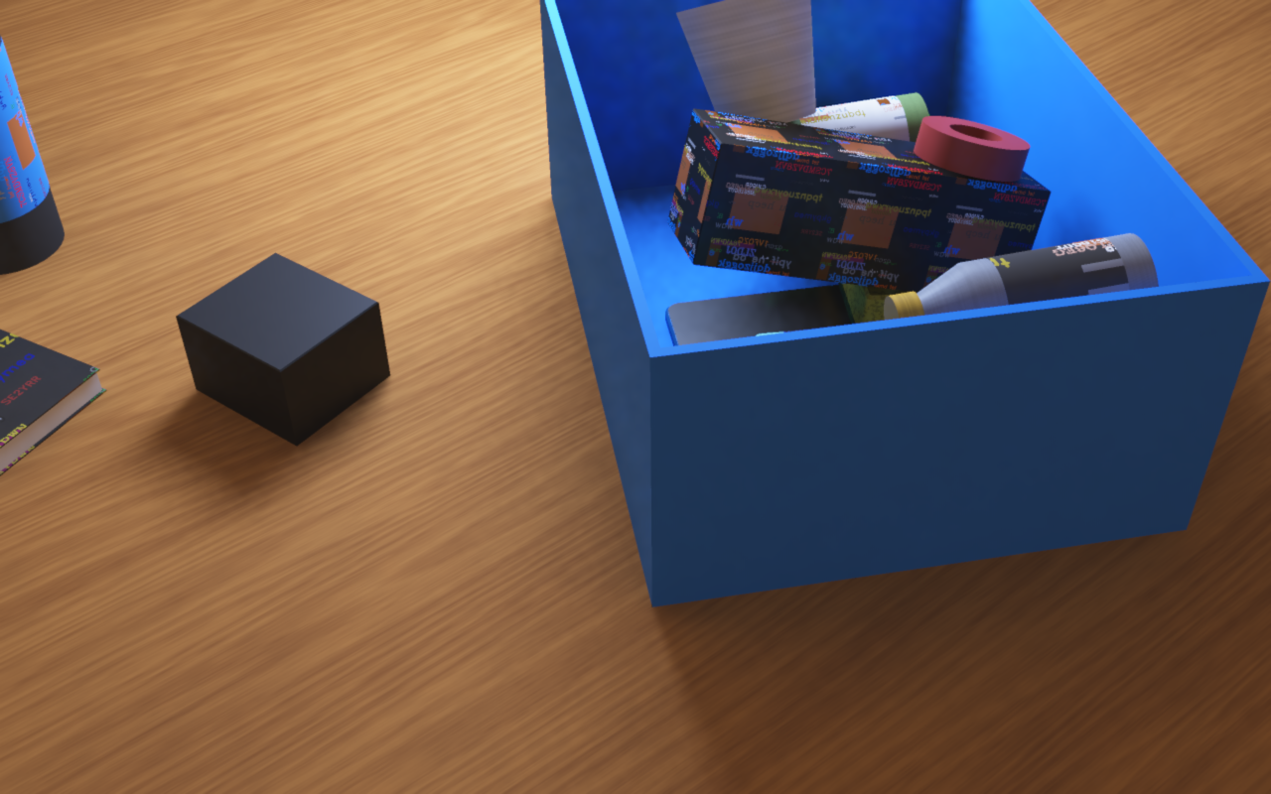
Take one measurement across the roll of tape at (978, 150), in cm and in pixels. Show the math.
Real size: about 6.3 cm
Edge pixels: (919, 134), (1024, 164)
Size in pixels = sqrt((1024 - 919)^2 + (164 - 134)^2) = 109 px
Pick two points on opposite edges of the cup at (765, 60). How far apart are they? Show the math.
Real size: about 6.9 cm
Edge pixels: (697, 64), (813, 58)
Size in pixels = sqrt((813 - 697)^2 + (64 - 58)^2) = 116 px
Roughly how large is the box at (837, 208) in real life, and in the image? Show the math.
Real size: about 21.4 cm
Edge pixels: (676, 184), (1034, 238)
Size in pixels = sqrt((1034 - 676)^2 + (238 - 184)^2) = 362 px
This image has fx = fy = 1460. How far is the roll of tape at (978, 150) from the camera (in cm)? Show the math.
Depth = focal length * real size / size in pixels = 1460 * 6.3 / 109 = 84.4 cm
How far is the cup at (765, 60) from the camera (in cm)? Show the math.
Depth = focal length * real size / size in pixels = 1460 * 6.9 / 116 = 86.8 cm
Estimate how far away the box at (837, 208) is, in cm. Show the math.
Depth = focal length * real size / size in pixels = 1460 * 21.4 / 362 = 86.3 cm
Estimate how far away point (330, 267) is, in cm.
100.1
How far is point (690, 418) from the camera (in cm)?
68.3
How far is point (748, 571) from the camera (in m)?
0.76
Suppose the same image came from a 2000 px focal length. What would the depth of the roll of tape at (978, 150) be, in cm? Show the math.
Depth = focal length * real size / size in pixels = 2000 * 6.3 / 109 = 115.6 cm
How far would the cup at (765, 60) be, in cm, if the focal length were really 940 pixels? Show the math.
Depth = focal length * real size / size in pixels = 940 * 6.9 / 116 = 55.9 cm
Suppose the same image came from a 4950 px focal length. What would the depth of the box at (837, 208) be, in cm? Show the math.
Depth = focal length * real size / size in pixels = 4950 * 21.4 / 362 = 292.6 cm
